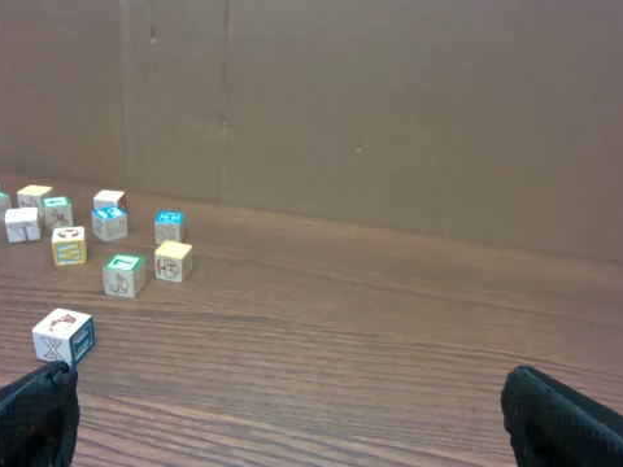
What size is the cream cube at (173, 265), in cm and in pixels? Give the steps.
Physical size ≈ 4.1 cm
Opposite edges: (173, 241), (173, 280)
Size in pixels = 280 - 241 = 39 px
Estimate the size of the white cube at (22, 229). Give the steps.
Physical size ≈ 3.8 cm
Opposite edges: (22, 208), (22, 241)
Size in pixels = 241 - 208 = 33 px
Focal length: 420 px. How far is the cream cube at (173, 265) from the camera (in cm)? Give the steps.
Depth = focal length · physical size / size in pixels = 420 · 4.1 / 39 = 44.2 cm
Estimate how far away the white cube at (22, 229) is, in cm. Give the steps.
Depth = focal length · physical size / size in pixels = 420 · 3.8 / 33 = 48.4 cm
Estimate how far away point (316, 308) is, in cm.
43.5
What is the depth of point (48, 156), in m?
0.655
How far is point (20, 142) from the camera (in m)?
0.653
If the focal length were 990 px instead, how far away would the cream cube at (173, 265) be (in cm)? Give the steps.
Depth = focal length · physical size / size in pixels = 990 · 4.1 / 39 = 104.1 cm
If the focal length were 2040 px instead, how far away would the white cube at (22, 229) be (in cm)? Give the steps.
Depth = focal length · physical size / size in pixels = 2040 · 3.8 / 33 = 234.9 cm
